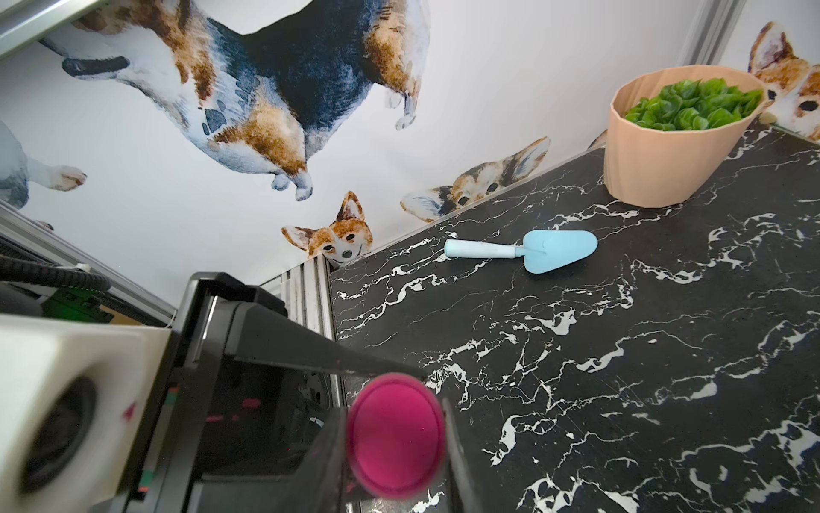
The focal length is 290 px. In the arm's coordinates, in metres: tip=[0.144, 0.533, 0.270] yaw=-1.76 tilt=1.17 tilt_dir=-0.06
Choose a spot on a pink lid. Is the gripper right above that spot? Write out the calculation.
Pink lid: at (396, 432)
Where the gripper would land: (400, 423)
Gap right in the picture ≈ 0.000 m
Gap up in the picture ≈ -0.003 m
Picture right, in the arm's axes = (cos(yaw), sin(yaw)) = (cos(-1.76), sin(-1.76)) = (-0.188, -0.982)
Picture up, in the arm's axes = (-sin(yaw), cos(yaw)) = (0.982, -0.188)
Move = gap right · picture right + gap up · picture up = 0.000 · (-0.188, -0.982) + (-0.003) · (0.982, -0.188) = (-0.003, 0.001) m
New position = tip + move = (0.144, 0.533) + (-0.003, 0.001) = (0.141, 0.534) m
Distance to move = √((-0.003)² + 0.001²) = 0.003 m
Lined up (within 0.02 m)? 0.003 < 0.02, so yes
